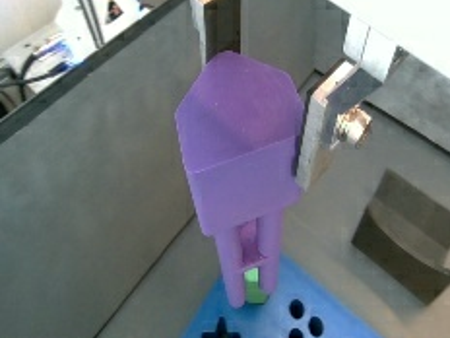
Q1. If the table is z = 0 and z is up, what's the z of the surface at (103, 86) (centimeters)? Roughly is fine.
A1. 15

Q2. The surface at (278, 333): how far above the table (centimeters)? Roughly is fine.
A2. 5

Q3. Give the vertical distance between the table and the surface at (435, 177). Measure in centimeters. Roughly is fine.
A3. 0

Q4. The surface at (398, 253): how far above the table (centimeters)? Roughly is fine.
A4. 4

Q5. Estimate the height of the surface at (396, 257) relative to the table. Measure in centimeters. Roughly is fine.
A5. 4

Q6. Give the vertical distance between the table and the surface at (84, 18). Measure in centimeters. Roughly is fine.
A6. 12

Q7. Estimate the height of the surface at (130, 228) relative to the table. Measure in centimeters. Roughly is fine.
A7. 4

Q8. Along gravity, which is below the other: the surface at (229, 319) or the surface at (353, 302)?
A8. surface at (353, 302)

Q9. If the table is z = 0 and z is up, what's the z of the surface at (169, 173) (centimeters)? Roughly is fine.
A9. 5

